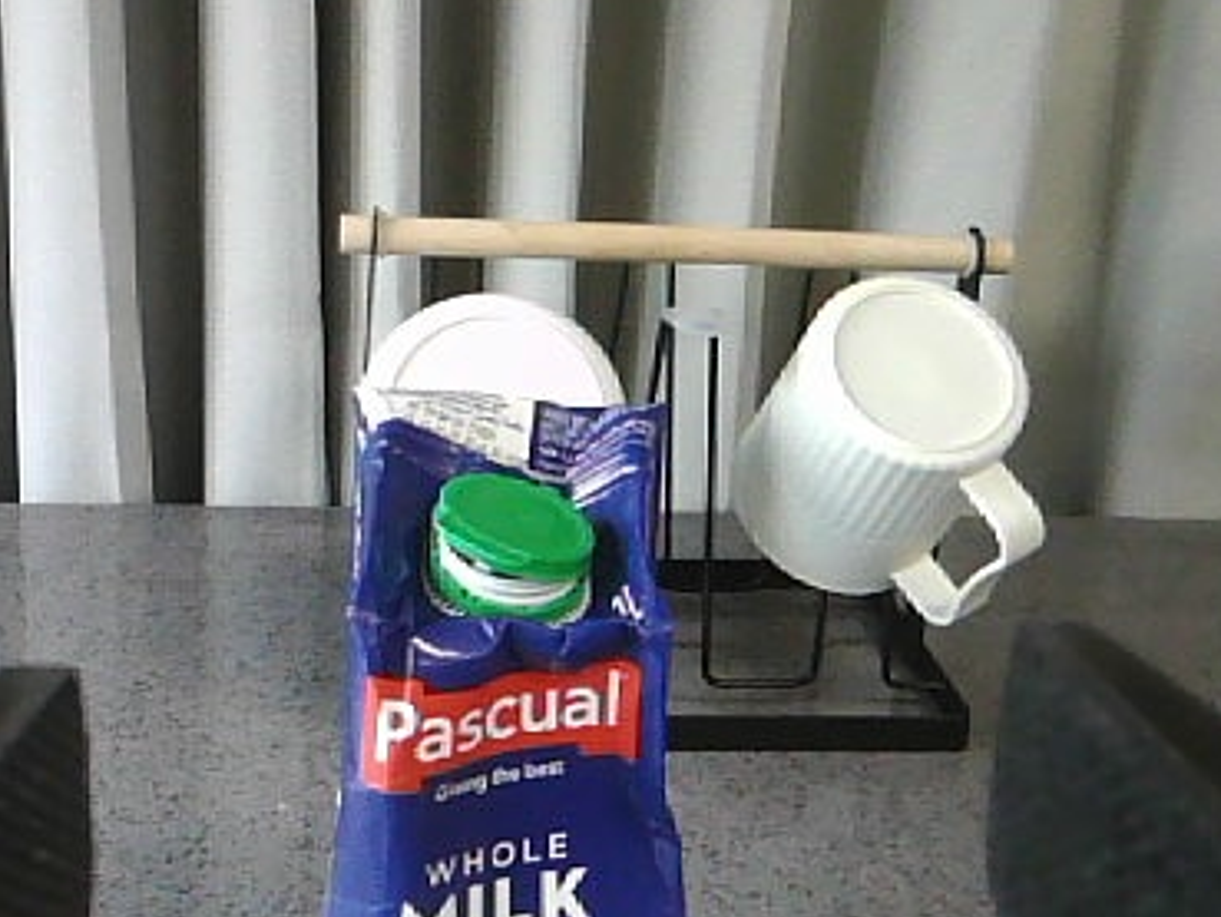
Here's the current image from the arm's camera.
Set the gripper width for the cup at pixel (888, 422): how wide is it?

Around 9.8 cm, I'd say.

